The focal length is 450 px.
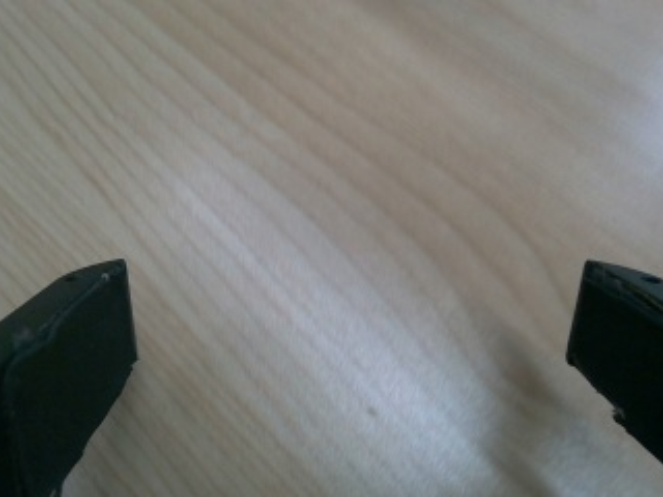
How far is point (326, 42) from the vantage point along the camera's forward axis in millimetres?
161

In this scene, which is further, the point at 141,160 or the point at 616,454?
the point at 141,160

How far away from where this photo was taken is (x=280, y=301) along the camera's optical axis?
4.49 inches

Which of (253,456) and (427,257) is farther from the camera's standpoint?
(427,257)

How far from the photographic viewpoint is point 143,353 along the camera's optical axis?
106mm

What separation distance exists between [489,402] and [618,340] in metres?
0.036

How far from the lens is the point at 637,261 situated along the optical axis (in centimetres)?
12.4

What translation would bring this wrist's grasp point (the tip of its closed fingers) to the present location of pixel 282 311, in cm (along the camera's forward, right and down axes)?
(0.0, -1.6, 0.9)

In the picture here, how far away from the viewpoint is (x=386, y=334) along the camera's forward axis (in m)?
0.111

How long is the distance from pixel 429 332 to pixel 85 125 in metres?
0.121

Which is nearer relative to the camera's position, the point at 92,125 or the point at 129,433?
the point at 129,433

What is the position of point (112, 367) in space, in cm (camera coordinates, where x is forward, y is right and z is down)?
(7.7, -3.9, 2.1)

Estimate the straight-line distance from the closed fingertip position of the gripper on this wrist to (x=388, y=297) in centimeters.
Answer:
1.3

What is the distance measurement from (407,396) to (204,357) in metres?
0.049

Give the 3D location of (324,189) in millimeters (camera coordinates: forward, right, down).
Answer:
(131, -2, -17)

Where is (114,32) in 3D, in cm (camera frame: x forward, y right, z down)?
(15.9, -7.9, -7.9)

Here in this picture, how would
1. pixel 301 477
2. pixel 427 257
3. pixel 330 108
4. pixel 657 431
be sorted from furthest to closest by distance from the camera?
pixel 330 108 > pixel 427 257 > pixel 301 477 > pixel 657 431

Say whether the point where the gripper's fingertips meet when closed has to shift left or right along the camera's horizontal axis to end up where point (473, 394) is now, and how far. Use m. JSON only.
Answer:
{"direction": "right", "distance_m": 0.029}

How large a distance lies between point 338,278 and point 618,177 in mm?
91

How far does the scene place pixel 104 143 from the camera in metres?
0.135

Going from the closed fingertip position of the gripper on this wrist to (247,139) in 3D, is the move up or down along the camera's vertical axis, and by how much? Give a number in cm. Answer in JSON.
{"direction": "up", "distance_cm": 4.0}

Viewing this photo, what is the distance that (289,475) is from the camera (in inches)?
3.78

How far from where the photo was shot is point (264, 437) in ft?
0.325

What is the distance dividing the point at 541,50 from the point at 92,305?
0.167 meters

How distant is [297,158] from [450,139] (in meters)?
0.048

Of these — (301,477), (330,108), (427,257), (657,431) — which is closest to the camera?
(657,431)

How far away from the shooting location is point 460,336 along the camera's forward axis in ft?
0.368
